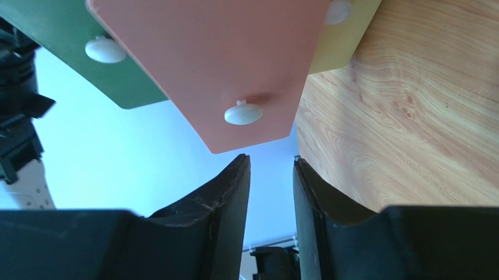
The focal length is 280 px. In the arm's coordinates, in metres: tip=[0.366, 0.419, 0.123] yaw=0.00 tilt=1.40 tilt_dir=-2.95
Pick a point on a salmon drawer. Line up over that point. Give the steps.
Salmon drawer: at (212, 48)
Where the gripper would land: (447, 132)
Gap right in the picture: about -0.059 m
Gap up in the picture: about 0.030 m
Picture right, in the arm's axes = (cos(yaw), sin(yaw)) = (cos(0.00), sin(0.00)) = (1.000, 0.000)
Picture up, in the arm's axes = (-sin(yaw), cos(yaw)) = (0.000, 1.000)
Move = gap right * picture right + gap up * picture up = -0.059 * (1.000, 0.000) + 0.030 * (0.000, 1.000) = (-0.059, 0.030) m
Goal = tip + move = (0.366, 0.419) + (-0.059, 0.030) = (0.307, 0.449) m
Length of the move = sqrt((-0.059)^2 + 0.030^2) = 0.066 m
Lined up to begin with (within 0.02 m)? 0.066 >= 0.02, so no
